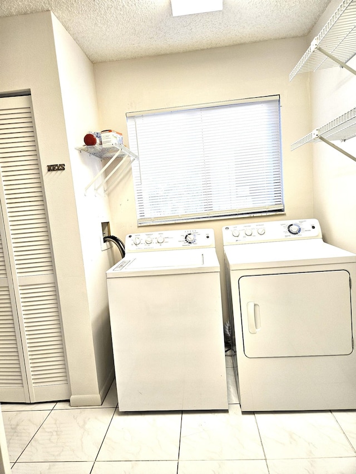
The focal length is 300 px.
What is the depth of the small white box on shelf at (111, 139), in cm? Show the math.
Opposite edges: (101, 138), (123, 138)
Actual size: about 15.0 cm
Size in the image = 123 - 101 = 22 px
Distance from the camera = focal length * actual size / size in the image = 300 * 15.0 / 22 = 204.5 cm
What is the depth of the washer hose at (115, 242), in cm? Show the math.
Opposite edges: (103, 236), (125, 255)
Actual size: about 23.8 cm
Size in the image = sqrt((125 - 103)^2 + (255 - 236)^2) = 29 px
Distance from the camera = focal length * actual size / size in the image = 300 * 23.8 / 29 = 246.2 cm
